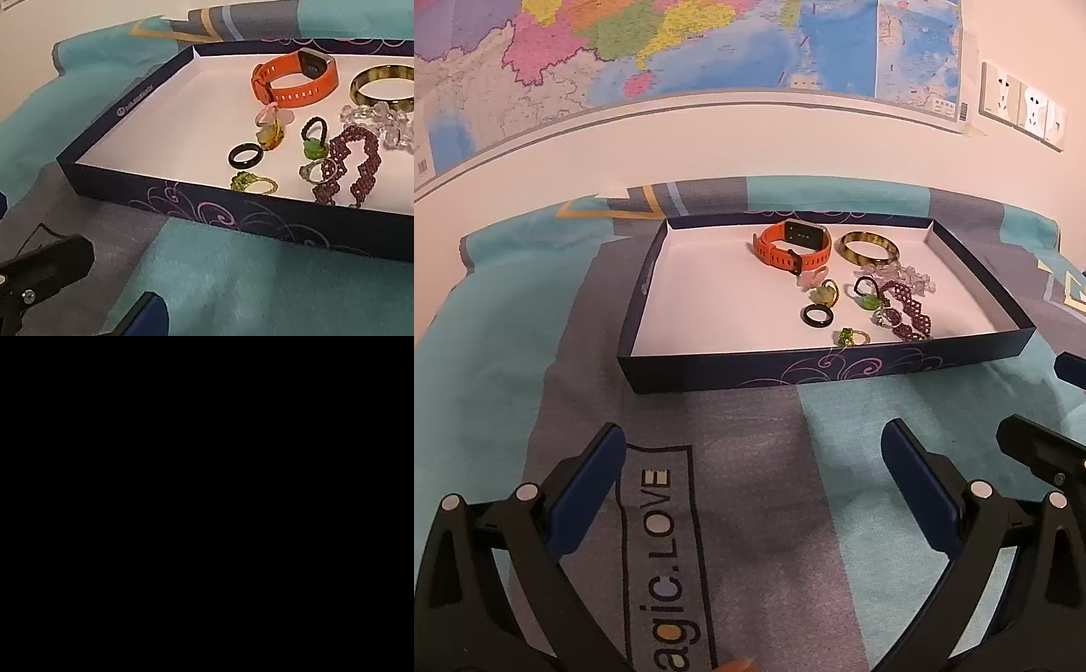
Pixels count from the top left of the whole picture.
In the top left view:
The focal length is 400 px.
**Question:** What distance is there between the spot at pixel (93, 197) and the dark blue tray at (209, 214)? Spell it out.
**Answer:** eleven centimetres

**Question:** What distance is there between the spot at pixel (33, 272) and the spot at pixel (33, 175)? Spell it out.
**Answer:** twenty-four centimetres

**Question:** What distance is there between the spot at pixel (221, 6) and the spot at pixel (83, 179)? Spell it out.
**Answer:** twenty-seven centimetres

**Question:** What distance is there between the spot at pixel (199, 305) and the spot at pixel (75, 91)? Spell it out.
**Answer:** forty centimetres

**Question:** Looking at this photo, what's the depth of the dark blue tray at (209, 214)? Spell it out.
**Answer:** twenty-one centimetres

